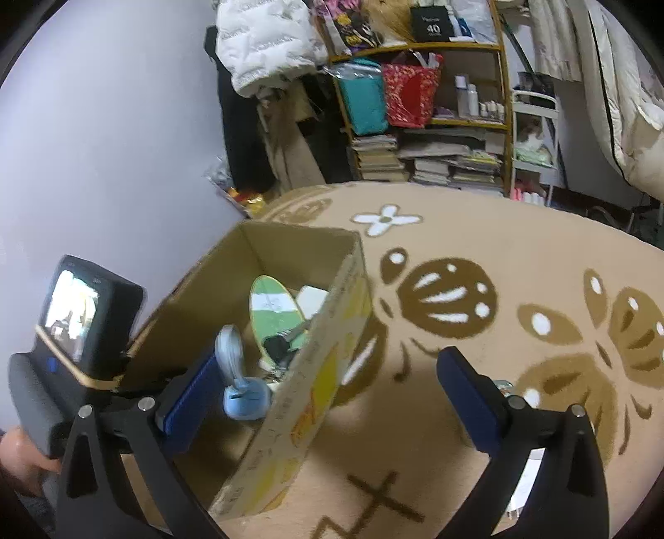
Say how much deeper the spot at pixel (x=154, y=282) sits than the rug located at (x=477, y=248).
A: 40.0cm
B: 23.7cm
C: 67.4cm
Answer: C
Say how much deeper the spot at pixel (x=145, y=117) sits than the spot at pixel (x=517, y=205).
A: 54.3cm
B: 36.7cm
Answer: B
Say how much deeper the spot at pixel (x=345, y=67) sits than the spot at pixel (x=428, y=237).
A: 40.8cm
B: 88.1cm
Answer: A
